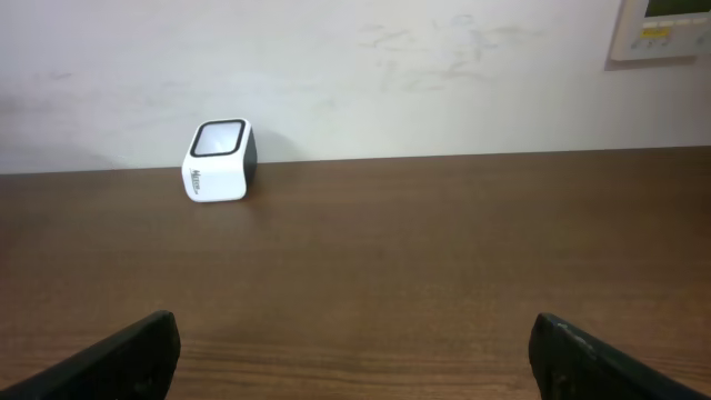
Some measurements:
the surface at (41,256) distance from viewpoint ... 44.6 centimetres
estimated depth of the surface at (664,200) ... 45.2 centimetres
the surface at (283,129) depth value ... 62.4 centimetres
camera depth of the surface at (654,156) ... 56.7 centimetres
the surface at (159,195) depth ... 57.4 centimetres
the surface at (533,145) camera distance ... 60.5 centimetres
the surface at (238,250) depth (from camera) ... 42.7 centimetres
